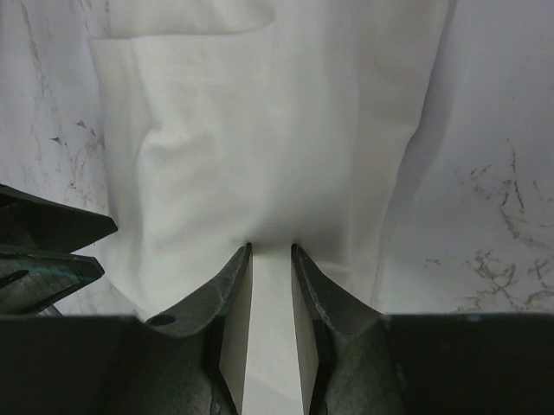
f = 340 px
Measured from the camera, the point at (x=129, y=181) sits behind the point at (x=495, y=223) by 13 centimetres.
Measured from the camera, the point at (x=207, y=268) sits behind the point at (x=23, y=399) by 17 centimetres.
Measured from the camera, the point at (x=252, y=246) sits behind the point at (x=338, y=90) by 4 centimetres.
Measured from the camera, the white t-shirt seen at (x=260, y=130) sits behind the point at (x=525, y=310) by 4 centimetres.
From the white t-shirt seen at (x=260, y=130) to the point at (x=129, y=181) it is 14 centimetres.
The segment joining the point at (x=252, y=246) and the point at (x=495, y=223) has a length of 11 centimetres.
